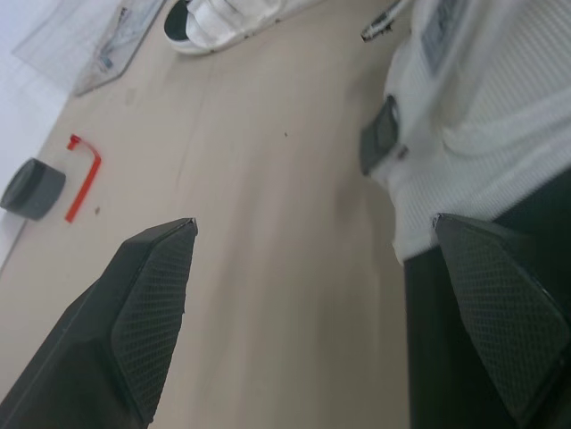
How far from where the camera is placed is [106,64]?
539mm

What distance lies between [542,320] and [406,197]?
6.3 centimetres

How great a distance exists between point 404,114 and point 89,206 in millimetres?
345

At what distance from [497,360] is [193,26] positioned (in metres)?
0.349

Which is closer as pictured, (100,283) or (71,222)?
(100,283)

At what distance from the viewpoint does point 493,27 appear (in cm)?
8.8

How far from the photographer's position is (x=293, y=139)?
22.1cm

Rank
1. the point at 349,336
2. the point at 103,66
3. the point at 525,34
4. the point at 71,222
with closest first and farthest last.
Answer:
the point at 525,34, the point at 349,336, the point at 71,222, the point at 103,66

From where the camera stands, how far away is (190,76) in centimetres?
36.2

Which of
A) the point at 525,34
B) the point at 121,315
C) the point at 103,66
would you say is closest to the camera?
the point at 121,315

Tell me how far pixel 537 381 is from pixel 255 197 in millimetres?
172

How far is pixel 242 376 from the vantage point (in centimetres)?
15.9

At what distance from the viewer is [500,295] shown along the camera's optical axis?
72 millimetres

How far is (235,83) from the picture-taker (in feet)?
0.973

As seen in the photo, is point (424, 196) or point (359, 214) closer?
point (424, 196)

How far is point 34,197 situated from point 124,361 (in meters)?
0.431

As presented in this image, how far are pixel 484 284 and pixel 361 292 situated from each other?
0.241 feet

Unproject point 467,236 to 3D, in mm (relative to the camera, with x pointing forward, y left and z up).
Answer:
(84, -43, -6)

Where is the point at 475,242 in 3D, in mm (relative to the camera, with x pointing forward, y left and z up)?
(80, -43, -7)

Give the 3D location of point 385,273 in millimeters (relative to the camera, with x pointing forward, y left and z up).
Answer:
(145, -40, -26)

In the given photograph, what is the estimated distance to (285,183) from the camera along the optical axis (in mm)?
207

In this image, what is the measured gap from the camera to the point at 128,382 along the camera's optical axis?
0.061 m

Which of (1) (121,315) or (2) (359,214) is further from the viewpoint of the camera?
(2) (359,214)
